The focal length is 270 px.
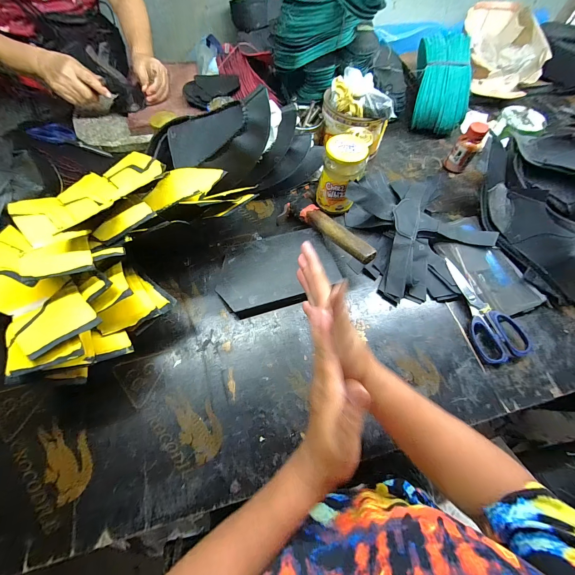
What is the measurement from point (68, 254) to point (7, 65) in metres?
0.562

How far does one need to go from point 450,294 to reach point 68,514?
63.5 cm

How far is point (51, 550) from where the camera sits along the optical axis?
0.316m

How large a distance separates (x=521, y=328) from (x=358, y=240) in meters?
0.307

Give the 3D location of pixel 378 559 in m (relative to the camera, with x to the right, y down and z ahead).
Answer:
(0.073, 0.217, 0.216)

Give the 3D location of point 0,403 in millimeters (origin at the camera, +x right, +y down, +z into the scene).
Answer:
(-409, 166, 386)

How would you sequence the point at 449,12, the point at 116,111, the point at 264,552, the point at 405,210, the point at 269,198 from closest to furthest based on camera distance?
the point at 264,552 → the point at 405,210 → the point at 269,198 → the point at 116,111 → the point at 449,12

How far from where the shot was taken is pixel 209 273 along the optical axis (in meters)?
0.501

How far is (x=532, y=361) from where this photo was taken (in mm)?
436

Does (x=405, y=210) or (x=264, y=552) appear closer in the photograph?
(x=264, y=552)

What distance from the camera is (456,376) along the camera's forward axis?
0.424 meters

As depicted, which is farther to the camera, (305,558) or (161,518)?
(161,518)

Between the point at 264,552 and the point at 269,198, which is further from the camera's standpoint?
the point at 269,198

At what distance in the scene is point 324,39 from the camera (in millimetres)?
564

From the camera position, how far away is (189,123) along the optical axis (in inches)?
19.63

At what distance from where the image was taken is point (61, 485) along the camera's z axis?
1.129ft

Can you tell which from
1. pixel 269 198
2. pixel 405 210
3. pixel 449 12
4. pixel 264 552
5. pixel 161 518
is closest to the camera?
pixel 264 552

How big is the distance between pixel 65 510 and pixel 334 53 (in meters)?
0.920

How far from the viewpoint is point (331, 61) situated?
587 mm

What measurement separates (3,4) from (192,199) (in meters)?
0.714

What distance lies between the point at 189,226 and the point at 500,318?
22.01 inches

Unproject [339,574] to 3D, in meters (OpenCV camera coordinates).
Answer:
(0.044, 0.243, 0.229)

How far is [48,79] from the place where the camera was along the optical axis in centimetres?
59.1
